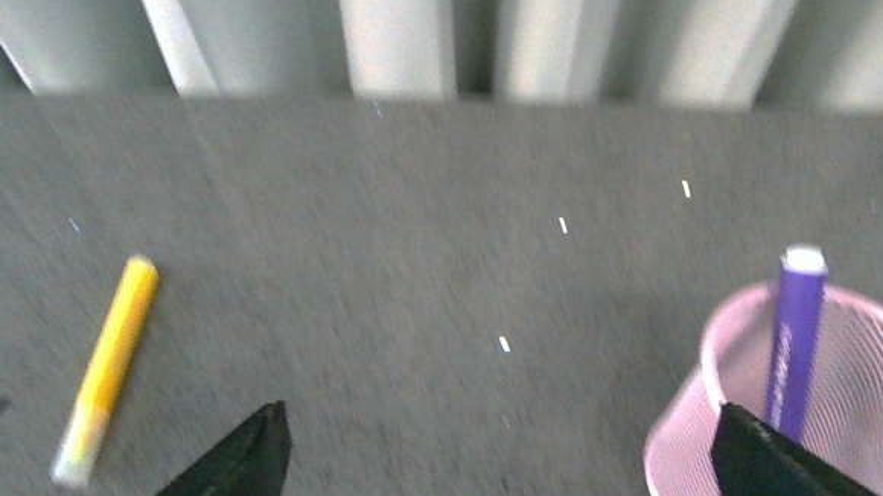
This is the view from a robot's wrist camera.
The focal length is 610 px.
Which direction would be a mistaken instruction for sliding from the yellow marker at x=105, y=375 over to the purple pen at x=801, y=268 in this image, right or left?
(A) right (B) left
=> B
Does a leftward nudge carry the purple pen at x=801, y=268 away from the centre or toward the centre of the image?
(A) toward the centre (B) away from the centre
=> A
Which of the purple pen at x=801, y=268 or the yellow marker at x=105, y=375 could the wrist camera touch with a longer straight move?
(A) the purple pen (B) the yellow marker
=> B
Which border of the frame, left or right, lies nearest the yellow marker at x=105, y=375?
(A) right (B) left
=> B
